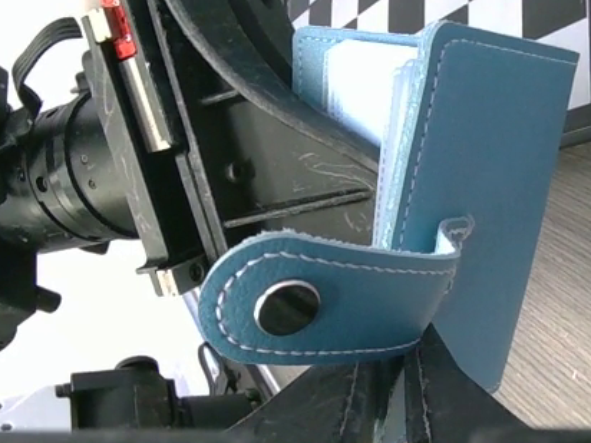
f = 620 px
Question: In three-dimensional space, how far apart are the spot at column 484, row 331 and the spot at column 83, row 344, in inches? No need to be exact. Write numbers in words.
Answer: Twenty-eight inches

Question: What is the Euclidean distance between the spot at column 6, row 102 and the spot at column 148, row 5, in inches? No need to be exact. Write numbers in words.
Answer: Three inches

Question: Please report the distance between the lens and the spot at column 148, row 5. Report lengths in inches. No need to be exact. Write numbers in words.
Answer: Eight inches

